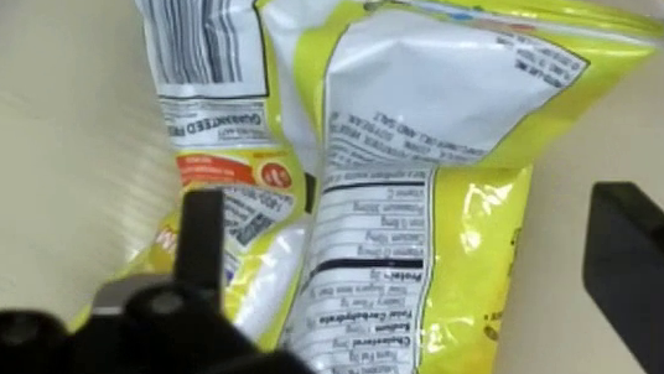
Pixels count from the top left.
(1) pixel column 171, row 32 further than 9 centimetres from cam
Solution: yes
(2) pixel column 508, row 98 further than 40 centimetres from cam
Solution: no
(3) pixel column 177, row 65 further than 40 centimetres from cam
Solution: no
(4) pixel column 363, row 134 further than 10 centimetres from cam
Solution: yes
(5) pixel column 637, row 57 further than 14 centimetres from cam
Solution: yes
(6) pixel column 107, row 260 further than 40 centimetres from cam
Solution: no
